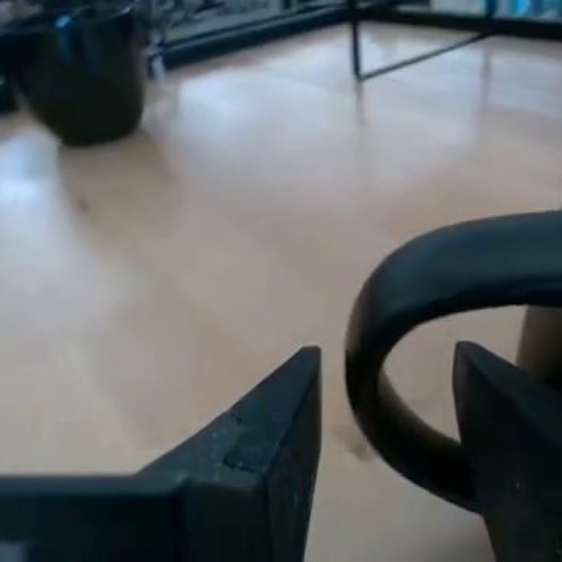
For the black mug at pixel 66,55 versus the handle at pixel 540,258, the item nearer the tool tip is the handle.
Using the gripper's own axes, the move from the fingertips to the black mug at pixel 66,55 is 20.2 cm to the left, 8.1 cm up and 28.4 cm forward.
